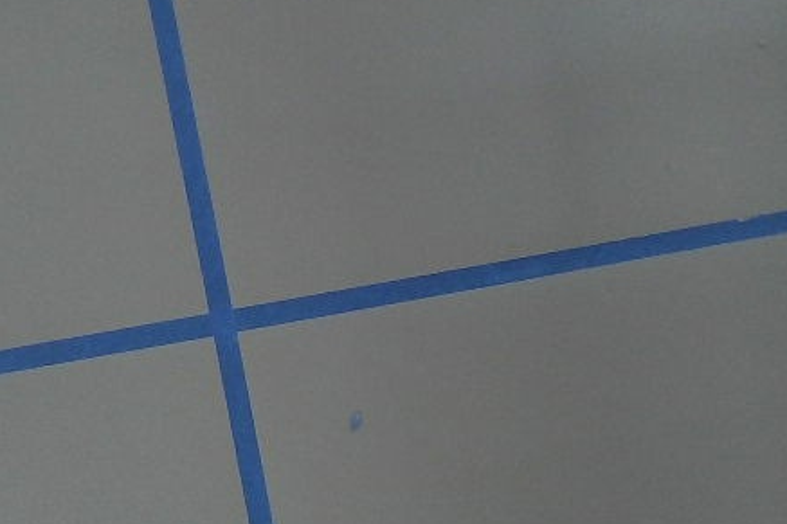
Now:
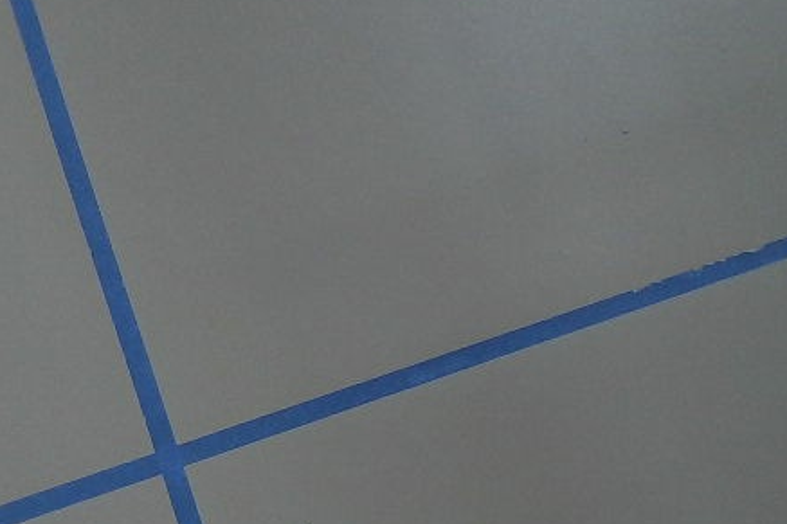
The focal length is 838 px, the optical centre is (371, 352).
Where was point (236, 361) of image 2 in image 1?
[307, 229]
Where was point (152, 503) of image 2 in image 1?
[199, 364]
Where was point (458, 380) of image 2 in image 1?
[536, 286]
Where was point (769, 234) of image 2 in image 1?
out of view
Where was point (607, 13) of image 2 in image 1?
out of view
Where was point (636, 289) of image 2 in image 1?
[742, 218]
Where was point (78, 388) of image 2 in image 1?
[137, 232]
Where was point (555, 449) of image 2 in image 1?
[626, 374]
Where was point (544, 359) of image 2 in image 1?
[631, 278]
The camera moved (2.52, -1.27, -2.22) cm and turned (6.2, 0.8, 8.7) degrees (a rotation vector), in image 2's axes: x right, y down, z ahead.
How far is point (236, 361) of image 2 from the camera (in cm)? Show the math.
Match in image 1: (307, 229)
Lens distortion: small
With the camera's turn undone = (307, 229) rotated by (-6.2, -0.8, -8.7) degrees = (285, 332)
Shift in x = 285 - 236 = 49 px
Pixels from centre = 285 - 371 = -86 px
Depth = (focal length · move right - pixels from centre · move ahead) / shift = (838 · 2.52 - (-86) · (-2.22)) / 49 = (2111.76 - 190.92) / 49 = 1920.84 / 49 = 39.2 cm
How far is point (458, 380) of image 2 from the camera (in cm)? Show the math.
Match in image 1: (536, 286)
Lens distortion: small
With the camera's turn undone = (536, 286) rotated by (-6.2, -0.8, -8.7) degrees = (518, 353)
Shift in x = 518 - 458 = 60 px
Pixels from centre = 518 - 371 = 147 px
Depth = (focal length · move right - pixels from centre · move ahead) / shift = (838 · 2.52 - 147 · (-2.22)) / 60 = (2111.76 - (-326.34)) / 60 = 2438.1 / 60 = 40.6 cm
